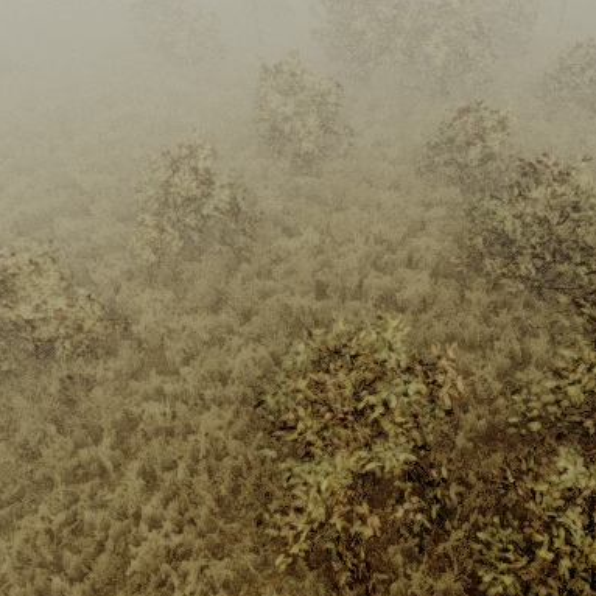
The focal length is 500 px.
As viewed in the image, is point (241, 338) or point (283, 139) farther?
point (283, 139)

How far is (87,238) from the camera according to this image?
10892 mm

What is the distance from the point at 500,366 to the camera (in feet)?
23.2

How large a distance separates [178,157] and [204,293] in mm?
2349

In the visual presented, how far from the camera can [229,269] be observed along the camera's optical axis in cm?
962

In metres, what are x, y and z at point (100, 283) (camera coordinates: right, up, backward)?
(-3.30, 0.33, -9.18)

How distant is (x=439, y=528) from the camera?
5.76 meters

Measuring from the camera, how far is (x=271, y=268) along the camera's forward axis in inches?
372

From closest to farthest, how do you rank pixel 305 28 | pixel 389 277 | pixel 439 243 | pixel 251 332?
1. pixel 251 332
2. pixel 389 277
3. pixel 439 243
4. pixel 305 28

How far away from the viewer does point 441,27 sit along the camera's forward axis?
13594 millimetres

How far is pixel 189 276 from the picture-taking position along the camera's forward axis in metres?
9.27

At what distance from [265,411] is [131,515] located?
177 centimetres

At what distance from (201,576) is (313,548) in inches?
43.4

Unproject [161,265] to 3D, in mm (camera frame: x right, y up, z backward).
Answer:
(-2416, 674, -9530)

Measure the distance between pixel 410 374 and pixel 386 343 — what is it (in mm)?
484

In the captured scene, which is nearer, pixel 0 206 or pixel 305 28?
pixel 0 206

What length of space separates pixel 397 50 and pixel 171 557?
13076 mm

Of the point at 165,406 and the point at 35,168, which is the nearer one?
the point at 165,406

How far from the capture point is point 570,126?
1289 centimetres

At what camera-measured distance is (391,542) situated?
574 centimetres

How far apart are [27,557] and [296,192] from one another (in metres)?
7.72

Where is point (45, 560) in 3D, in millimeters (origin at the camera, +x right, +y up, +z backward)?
(-2515, -2621, -6076)

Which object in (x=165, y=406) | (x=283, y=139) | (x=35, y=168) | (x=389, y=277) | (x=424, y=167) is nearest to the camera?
(x=165, y=406)
